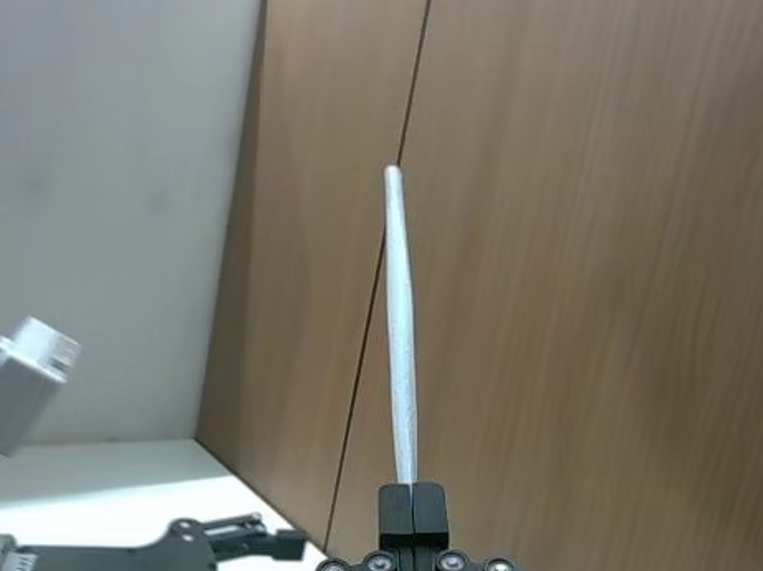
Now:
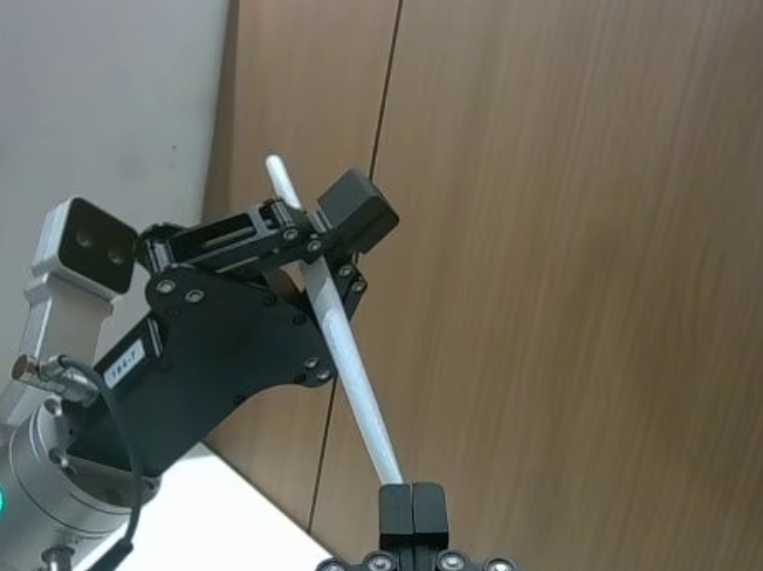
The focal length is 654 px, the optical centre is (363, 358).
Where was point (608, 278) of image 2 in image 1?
[613, 314]
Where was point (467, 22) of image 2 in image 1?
[481, 73]
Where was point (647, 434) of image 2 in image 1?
[650, 460]
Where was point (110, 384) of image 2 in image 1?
moved
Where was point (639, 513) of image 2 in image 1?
[643, 535]
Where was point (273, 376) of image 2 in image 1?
moved
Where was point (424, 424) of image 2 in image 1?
[439, 448]
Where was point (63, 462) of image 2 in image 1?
moved
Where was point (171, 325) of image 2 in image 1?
moved
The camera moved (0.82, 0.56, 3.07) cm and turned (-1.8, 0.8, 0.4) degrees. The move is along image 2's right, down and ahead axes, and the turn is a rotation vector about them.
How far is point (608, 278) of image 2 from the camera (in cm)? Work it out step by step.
In image 1: (613, 314)
Lens distortion: small
Without the rotation = (613, 314) rotated by (1.8, -0.8, -0.4) degrees = (603, 292)
Shift in y = 292 - 278 = 14 px
Pixels from centre = 292 - 358 = -66 px
Depth = (focal length * move down - pixels from centre * move ahead) / shift = (654 * 0.56 - (-66) * 3.07) / 14 = (366.24 - (-202.62)) / 14 = 568.86 / 14 = 40.6 cm
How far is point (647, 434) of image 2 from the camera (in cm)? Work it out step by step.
In image 1: (650, 460)
Lens distortion: small
Without the rotation = (650, 460) rotated by (1.8, -0.8, -0.4) degrees = (639, 437)
Shift in x = 639 - 647 = -8 px, too small to triangulate
Depth by eye: about 39.4 cm
